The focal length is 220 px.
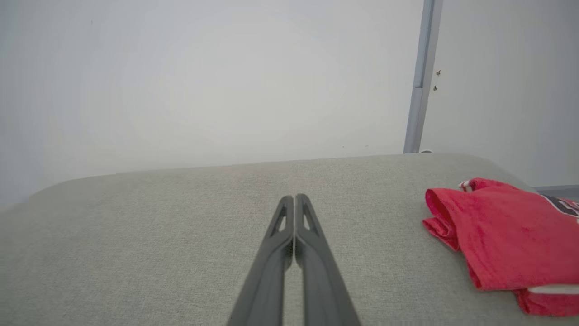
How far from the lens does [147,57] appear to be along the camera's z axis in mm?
542

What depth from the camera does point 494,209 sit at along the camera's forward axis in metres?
0.237

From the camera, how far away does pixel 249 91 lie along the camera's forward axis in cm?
59.1

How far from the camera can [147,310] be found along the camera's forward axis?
8.95 inches

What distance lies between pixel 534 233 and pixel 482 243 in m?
0.050

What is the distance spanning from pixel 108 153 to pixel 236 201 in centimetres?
55.0

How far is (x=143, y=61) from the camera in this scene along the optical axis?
54.6 cm

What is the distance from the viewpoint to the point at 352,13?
50.6 cm

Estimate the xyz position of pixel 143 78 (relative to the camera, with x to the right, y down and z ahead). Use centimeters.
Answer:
(-37.5, -25.9, 56.5)

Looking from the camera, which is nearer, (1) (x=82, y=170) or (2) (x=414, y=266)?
(2) (x=414, y=266)

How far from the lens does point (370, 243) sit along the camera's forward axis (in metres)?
0.259

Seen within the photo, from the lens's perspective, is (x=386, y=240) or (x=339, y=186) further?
(x=339, y=186)

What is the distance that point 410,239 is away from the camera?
0.256m

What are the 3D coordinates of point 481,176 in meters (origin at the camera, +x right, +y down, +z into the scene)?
(0.310, -0.005, 0.355)

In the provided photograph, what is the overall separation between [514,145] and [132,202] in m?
1.003

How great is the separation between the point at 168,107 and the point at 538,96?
99.8cm

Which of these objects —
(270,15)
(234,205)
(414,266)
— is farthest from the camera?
(270,15)

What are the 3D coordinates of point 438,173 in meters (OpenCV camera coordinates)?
(0.254, -0.011, 0.379)

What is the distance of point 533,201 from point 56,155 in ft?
3.573

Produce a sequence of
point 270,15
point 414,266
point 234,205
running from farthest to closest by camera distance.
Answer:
point 270,15 → point 234,205 → point 414,266

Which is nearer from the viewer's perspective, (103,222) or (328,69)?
(103,222)

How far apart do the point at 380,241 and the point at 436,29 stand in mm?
557

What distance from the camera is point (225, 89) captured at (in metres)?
0.587
